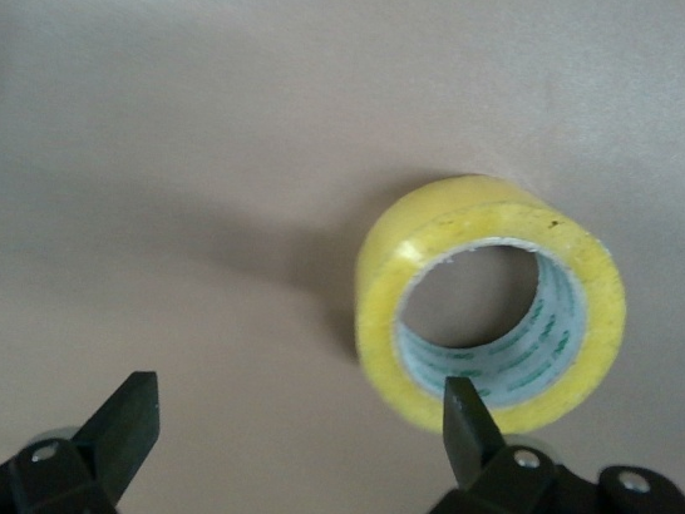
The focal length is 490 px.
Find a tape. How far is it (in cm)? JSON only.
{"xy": [536, 372], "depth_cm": 21.9}
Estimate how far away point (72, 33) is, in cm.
21.7
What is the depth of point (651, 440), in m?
0.268
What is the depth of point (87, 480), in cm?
9.0
